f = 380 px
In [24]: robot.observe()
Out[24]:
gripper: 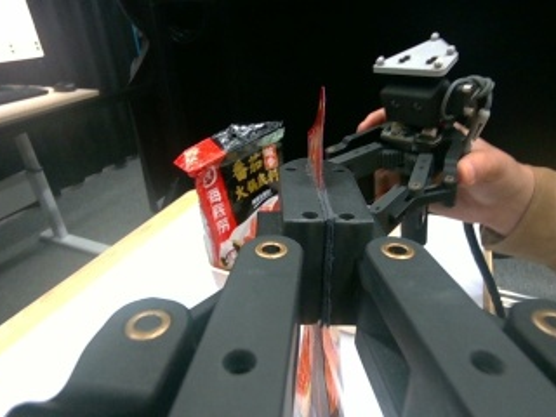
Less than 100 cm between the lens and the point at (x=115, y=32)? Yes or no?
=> No.
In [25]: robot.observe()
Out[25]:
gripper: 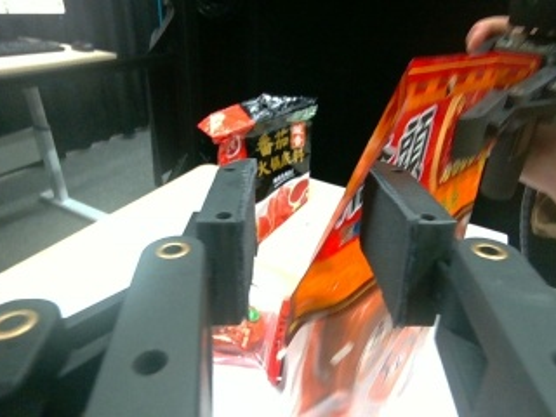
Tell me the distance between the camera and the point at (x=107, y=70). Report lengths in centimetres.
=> Somewhere near 128.6 cm.
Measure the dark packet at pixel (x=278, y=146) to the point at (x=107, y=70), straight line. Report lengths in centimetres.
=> 108.8 cm
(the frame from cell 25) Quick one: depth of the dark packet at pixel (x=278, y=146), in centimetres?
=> That's 45.6 cm.
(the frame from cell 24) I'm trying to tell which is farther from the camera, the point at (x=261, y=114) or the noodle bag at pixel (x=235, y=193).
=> It's the point at (x=261, y=114).
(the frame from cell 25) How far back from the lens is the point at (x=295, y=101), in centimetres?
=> Around 44.1 cm.
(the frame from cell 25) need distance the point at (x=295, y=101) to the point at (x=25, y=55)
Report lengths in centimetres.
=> Straight line: 131.9 cm.
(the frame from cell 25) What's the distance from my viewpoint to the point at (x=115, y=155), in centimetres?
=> That's 241.0 cm.
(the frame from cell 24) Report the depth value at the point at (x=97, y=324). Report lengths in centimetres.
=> About 47.8 cm from the camera.
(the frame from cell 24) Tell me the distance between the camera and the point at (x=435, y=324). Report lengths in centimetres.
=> The camera is 5.4 cm from the point at (x=435, y=324).
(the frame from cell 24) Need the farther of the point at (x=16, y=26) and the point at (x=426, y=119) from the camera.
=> The point at (x=16, y=26) sits farther back.
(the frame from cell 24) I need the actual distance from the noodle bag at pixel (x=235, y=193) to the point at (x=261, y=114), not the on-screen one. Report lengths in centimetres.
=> Looks like 107.3 cm.
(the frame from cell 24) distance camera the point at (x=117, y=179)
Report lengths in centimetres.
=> That's 254.5 cm.
